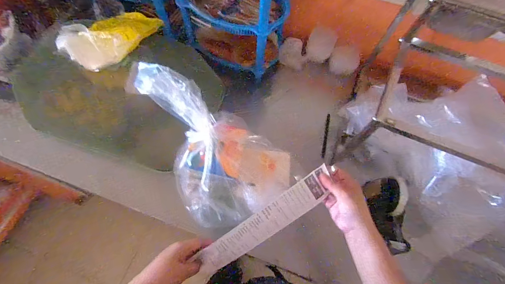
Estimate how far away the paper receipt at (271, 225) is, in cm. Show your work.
Edges: (200, 262), (332, 168)
Real span ≈ 27.1 cm
Span in the image = sqrt((332 - 200)^2 + (262 - 168)^2) = 162 px
Focal length ≈ 240 px
Distance = focal length * real span / span in the image = 240 * 27.1 / 162 = 40.1 cm
